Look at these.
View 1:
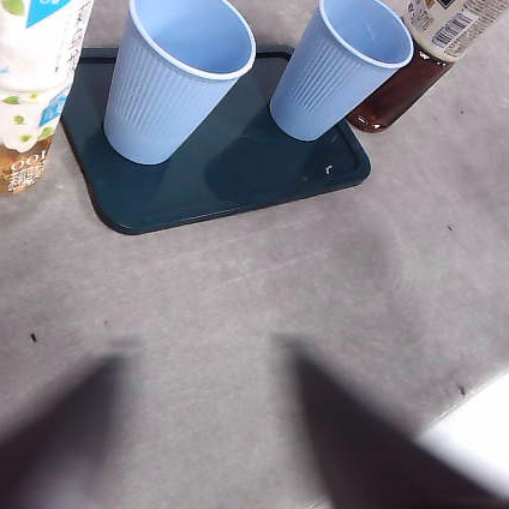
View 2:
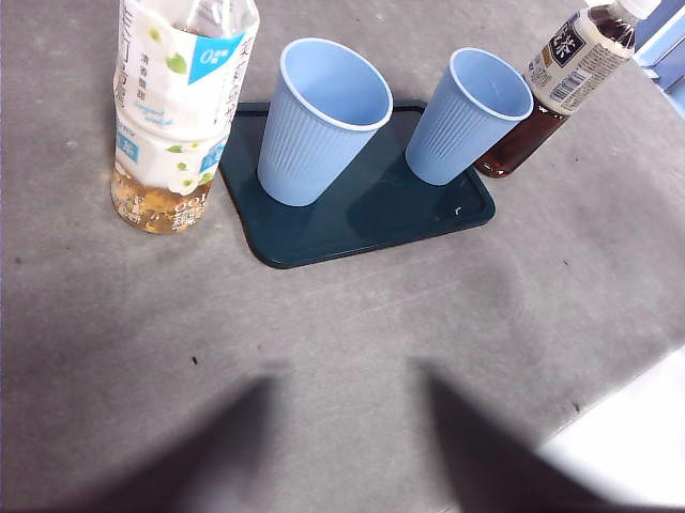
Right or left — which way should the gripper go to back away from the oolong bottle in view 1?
Right
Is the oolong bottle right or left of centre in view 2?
Left
